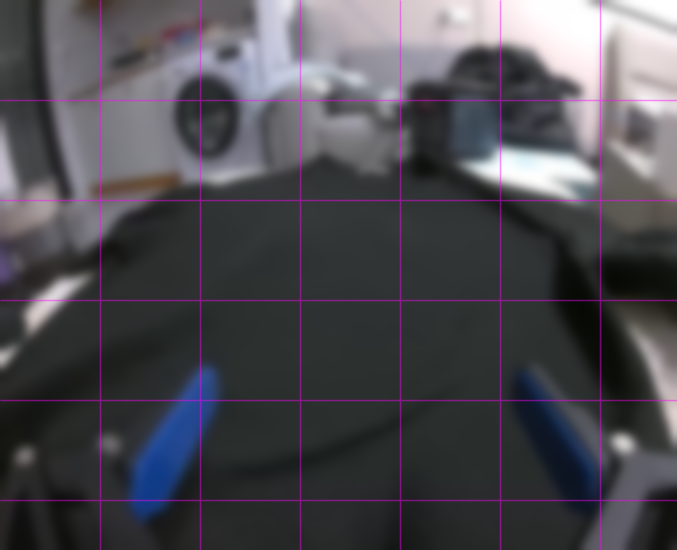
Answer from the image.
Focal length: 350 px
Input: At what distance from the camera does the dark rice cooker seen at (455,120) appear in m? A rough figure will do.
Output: 0.90 m.
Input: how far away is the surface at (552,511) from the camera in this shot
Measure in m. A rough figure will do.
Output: 0.12 m.
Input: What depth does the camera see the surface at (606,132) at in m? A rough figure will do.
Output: 1.88 m.
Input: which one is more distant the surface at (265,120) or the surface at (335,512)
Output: The surface at (265,120).
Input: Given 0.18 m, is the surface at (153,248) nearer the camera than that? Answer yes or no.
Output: No.
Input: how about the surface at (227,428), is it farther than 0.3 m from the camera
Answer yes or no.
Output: No.
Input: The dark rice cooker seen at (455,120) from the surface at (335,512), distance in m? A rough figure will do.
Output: 1.00 m.
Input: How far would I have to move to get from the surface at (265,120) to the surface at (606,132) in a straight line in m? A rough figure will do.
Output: 2.42 m.
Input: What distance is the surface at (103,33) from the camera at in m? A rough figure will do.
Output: 2.29 m.
